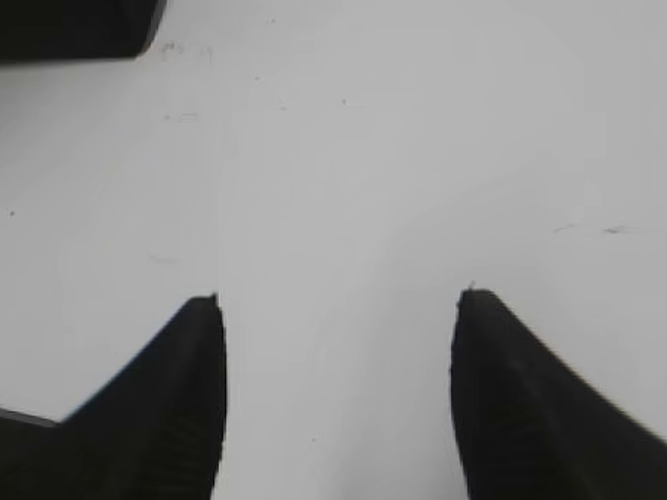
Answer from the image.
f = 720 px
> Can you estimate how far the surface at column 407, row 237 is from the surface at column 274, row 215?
2.8 inches
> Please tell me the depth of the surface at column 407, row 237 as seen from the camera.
14.6 inches
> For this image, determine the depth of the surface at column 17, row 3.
15.8 inches
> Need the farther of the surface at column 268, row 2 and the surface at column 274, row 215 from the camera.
the surface at column 268, row 2
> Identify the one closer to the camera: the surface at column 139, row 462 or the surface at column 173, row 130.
the surface at column 139, row 462
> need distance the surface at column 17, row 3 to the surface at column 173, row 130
4.4 inches
